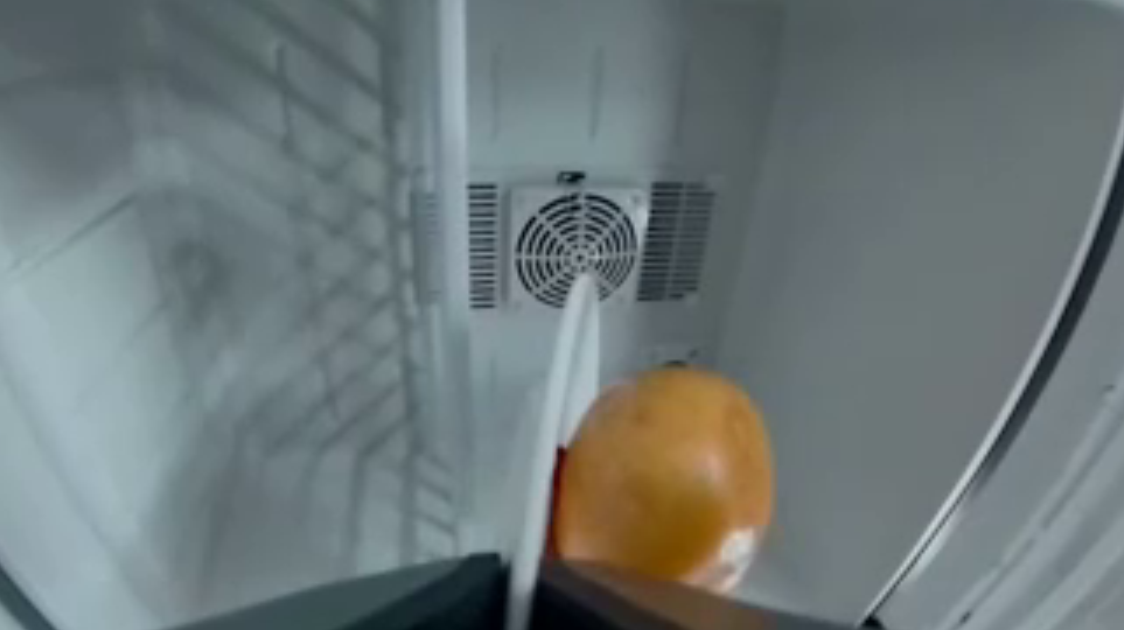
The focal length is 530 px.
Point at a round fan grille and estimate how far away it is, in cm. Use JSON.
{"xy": [576, 236], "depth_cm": 33.4}
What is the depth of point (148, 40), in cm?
23.3
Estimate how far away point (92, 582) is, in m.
0.178
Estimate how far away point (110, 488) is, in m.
0.206
